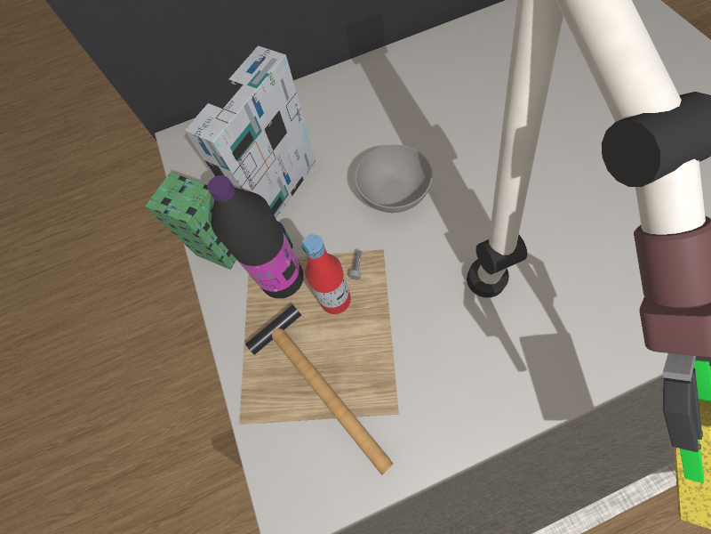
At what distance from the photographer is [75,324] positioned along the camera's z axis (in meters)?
1.64

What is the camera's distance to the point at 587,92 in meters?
0.92

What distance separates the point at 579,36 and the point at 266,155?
531 millimetres

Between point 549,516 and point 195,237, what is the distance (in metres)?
0.67

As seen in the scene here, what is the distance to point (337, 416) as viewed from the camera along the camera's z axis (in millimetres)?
659

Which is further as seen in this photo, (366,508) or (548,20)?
(366,508)

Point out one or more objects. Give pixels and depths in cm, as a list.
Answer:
- hammer (318, 384): 67.9 cm
- bowl (394, 178): 86.3 cm
- box (189, 217): 64.7 cm

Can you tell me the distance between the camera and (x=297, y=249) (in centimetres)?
82.0

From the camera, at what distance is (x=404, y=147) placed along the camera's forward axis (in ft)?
2.70

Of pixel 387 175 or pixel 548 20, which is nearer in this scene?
pixel 548 20

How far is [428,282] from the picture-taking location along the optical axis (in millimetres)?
765

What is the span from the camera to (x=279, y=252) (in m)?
0.64

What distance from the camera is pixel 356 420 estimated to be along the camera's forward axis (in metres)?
0.66

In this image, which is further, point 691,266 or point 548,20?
point 548,20

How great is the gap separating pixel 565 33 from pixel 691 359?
3.187 ft

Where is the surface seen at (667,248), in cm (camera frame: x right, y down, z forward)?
(24.6, -1.4, 31.6)

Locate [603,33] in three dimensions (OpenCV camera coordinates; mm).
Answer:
(185, -175, 300)

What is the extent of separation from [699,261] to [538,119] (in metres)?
0.21
